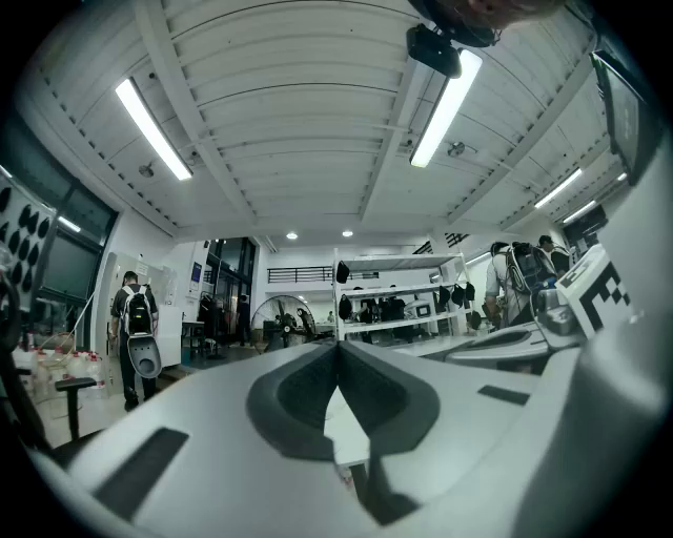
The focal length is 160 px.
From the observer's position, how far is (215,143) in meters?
1.214

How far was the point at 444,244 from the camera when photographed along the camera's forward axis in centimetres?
273.3

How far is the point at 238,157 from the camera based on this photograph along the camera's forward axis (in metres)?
1.462

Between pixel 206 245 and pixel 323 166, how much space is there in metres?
3.754

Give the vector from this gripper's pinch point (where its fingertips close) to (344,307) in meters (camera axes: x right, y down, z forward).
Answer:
(0.084, 0.406, 1.576)

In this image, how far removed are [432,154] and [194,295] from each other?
16.152ft

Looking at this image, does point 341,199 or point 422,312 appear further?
point 341,199

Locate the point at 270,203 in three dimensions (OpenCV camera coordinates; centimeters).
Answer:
(-102.9, -98.0, 232.1)

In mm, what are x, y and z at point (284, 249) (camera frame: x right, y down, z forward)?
(-2319, -703, 6957)

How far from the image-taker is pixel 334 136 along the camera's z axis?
4.563 feet

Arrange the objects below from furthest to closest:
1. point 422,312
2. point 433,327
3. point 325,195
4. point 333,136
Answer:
point 433,327 → point 325,195 → point 422,312 → point 333,136

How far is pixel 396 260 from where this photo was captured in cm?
206.9

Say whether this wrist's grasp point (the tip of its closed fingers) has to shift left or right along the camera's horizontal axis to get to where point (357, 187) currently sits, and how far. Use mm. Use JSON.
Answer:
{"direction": "right", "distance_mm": 298}

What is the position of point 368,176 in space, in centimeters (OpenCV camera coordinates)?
(43.9, -120.2, 195.5)

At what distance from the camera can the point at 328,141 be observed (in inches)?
56.90

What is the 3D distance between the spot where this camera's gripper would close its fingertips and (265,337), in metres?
1.863

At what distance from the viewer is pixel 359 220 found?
2781 mm

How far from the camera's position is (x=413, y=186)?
2149 millimetres

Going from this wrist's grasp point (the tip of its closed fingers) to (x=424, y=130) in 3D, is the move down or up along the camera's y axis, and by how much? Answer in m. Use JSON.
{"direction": "up", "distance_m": 1.239}

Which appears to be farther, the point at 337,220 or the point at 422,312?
the point at 337,220

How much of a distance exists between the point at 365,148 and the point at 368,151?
61 mm

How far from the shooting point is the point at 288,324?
1.741 meters

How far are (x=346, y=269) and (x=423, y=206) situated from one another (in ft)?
6.582

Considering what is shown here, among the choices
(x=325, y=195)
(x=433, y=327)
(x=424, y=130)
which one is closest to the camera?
(x=424, y=130)

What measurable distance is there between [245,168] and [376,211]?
2.185 m

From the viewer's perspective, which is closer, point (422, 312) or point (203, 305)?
point (422, 312)

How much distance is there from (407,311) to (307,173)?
7.386 feet
